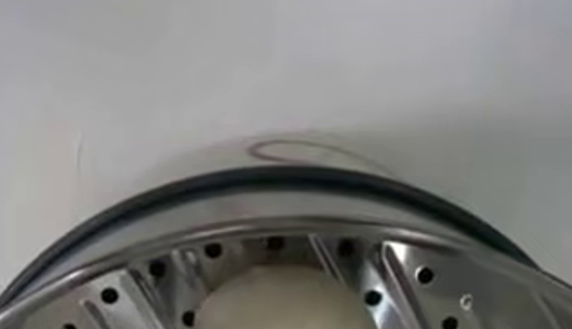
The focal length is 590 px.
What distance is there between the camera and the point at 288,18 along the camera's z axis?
1.182 ft

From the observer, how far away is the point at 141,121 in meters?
0.361

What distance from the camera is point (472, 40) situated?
37.4cm

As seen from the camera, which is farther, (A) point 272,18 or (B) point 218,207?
(A) point 272,18

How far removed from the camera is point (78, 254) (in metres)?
0.215

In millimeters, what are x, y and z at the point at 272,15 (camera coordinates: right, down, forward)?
(-9, -87, 359)

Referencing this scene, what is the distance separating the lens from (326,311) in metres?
0.230

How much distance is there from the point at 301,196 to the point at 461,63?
0.726ft

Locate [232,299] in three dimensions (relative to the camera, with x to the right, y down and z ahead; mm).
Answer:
(-22, 54, 233)

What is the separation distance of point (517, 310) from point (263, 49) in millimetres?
206

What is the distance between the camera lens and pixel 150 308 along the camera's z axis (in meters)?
0.231

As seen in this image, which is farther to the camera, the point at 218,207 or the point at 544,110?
the point at 544,110

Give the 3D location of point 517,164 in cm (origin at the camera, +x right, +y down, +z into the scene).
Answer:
(14.8, 0.1, 39.1)

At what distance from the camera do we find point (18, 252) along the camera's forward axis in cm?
36.7

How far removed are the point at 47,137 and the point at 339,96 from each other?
0.594ft

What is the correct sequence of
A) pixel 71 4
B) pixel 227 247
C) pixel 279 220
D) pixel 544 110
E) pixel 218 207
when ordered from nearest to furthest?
pixel 279 220
pixel 218 207
pixel 227 247
pixel 71 4
pixel 544 110

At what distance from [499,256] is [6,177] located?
30.3 cm

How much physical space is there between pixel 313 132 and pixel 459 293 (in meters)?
0.160

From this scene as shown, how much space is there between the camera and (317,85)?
1.210 ft

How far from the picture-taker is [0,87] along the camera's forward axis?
0.349 m

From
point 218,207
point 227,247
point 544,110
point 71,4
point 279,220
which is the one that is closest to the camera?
point 279,220

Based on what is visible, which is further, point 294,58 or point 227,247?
point 294,58

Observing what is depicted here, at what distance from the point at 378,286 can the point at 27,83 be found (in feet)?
0.799
